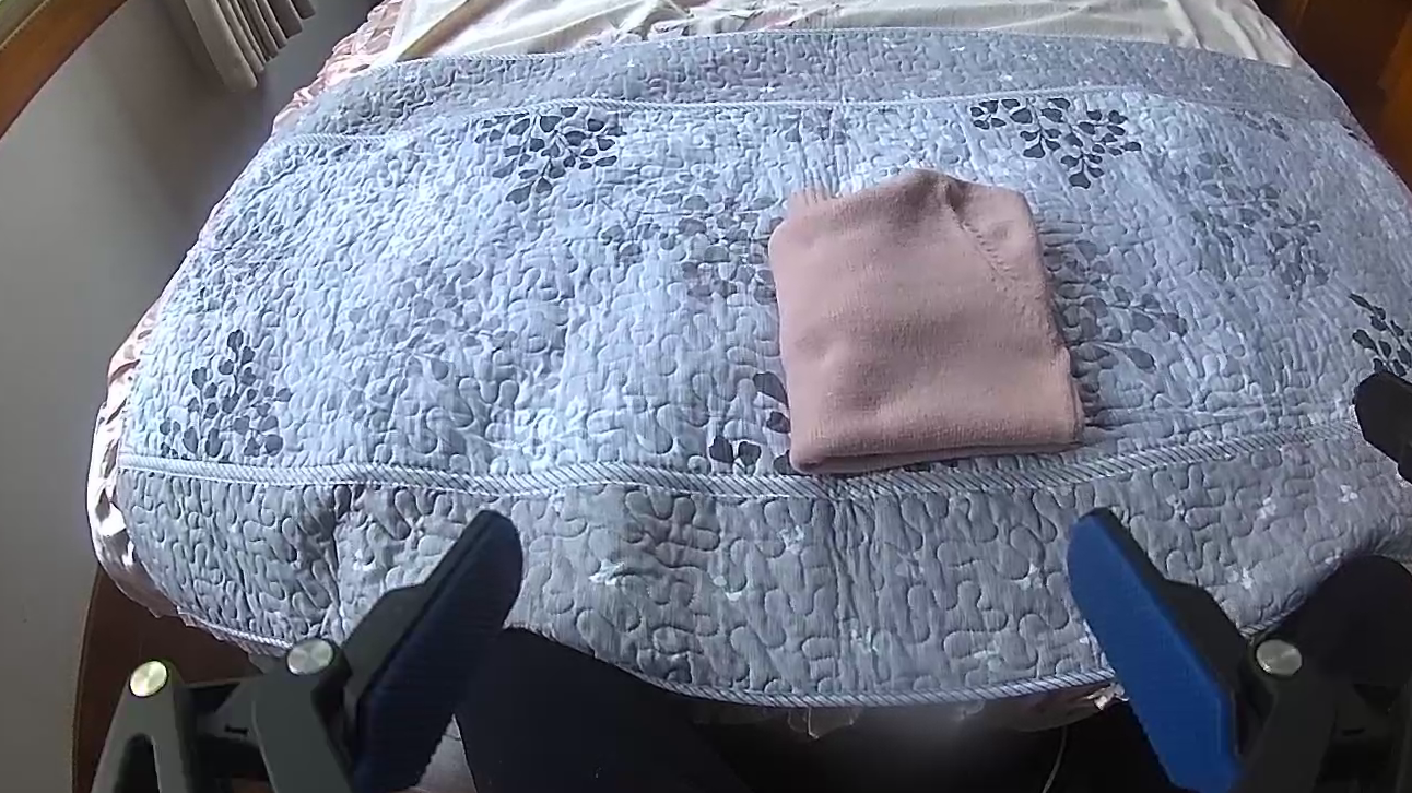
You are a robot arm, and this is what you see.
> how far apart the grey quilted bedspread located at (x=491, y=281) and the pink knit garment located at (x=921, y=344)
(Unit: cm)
39.7 centimetres.
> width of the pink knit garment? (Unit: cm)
21.6 centimetres.
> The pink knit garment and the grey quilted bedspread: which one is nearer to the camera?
The pink knit garment.
